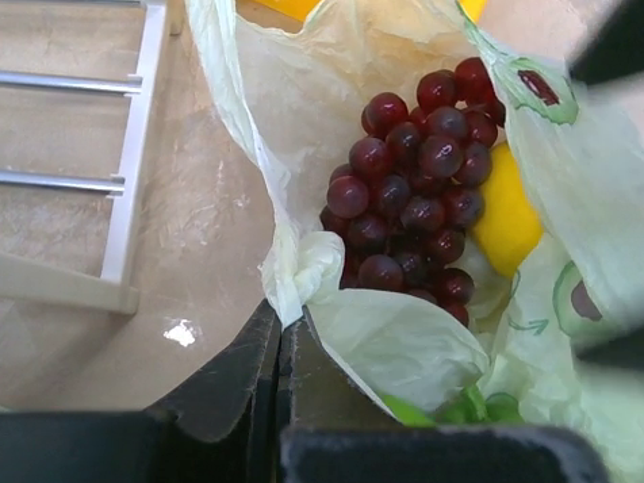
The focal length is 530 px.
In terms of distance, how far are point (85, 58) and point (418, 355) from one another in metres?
0.265

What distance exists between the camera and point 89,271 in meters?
0.298

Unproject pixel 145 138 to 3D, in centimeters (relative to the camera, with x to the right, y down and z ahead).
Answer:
(-9.5, -5.5, 28.0)

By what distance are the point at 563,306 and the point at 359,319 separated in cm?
9.4

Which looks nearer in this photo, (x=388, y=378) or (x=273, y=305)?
(x=273, y=305)

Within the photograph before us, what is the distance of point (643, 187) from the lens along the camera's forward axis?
0.195 metres

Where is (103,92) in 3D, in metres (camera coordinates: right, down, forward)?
(-0.123, -0.084, 0.291)

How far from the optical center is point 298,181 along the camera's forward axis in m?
0.279

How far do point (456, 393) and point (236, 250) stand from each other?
5.56 inches

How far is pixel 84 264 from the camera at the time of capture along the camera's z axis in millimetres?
299

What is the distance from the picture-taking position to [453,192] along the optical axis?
0.829 ft

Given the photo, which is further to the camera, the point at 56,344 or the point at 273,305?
the point at 56,344

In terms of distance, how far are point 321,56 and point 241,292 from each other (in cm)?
13.5

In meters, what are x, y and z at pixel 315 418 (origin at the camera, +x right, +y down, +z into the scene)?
(-0.001, 0.024, 0.073)

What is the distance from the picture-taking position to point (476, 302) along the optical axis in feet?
0.906

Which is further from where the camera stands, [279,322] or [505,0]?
[505,0]

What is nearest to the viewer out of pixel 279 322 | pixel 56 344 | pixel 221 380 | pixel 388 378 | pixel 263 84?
pixel 221 380

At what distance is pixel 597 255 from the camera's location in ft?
0.647

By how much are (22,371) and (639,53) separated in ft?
1.034

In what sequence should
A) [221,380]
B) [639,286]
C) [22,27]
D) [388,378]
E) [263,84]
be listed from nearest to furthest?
[221,380]
[639,286]
[388,378]
[263,84]
[22,27]

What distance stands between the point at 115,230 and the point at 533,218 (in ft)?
0.674

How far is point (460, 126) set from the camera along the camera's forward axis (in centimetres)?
24.4

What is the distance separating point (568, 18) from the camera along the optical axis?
1.101 ft
